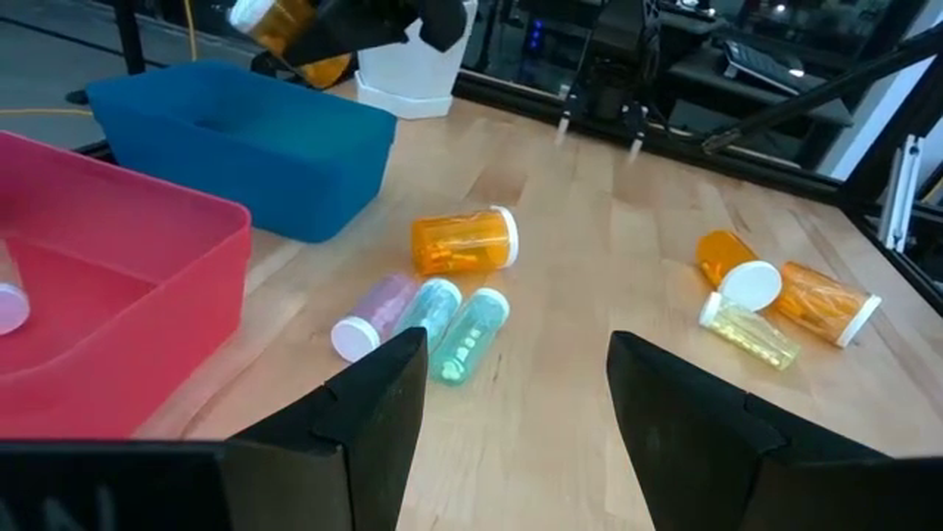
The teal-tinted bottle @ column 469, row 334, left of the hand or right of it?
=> left
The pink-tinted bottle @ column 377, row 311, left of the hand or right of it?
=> left
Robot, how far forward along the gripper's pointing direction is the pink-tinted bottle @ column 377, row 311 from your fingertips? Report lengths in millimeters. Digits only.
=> 150
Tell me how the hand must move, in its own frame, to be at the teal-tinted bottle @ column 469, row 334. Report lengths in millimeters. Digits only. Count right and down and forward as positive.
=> -14, 75, 154
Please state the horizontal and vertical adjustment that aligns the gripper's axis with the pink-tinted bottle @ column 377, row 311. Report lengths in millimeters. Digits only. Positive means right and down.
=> -66, 59
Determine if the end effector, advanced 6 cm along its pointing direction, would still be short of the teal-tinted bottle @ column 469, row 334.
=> Yep
